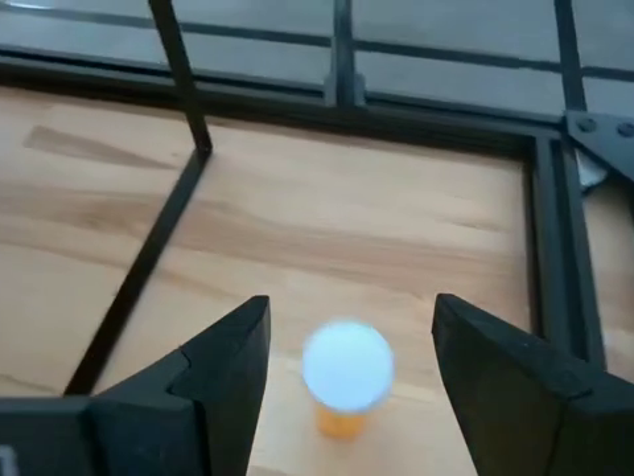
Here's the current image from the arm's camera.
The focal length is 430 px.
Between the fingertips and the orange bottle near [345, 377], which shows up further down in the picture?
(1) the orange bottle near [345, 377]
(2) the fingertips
(1) the orange bottle near [345, 377]
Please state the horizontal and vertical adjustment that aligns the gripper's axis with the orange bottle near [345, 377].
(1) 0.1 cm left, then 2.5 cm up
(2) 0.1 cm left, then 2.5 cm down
(2) 0.1 cm left, then 2.5 cm down
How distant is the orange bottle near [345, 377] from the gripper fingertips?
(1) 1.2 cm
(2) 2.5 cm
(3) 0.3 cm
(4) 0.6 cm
(2) 2.5 cm
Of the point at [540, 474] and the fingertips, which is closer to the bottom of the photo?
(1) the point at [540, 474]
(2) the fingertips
(1) the point at [540, 474]
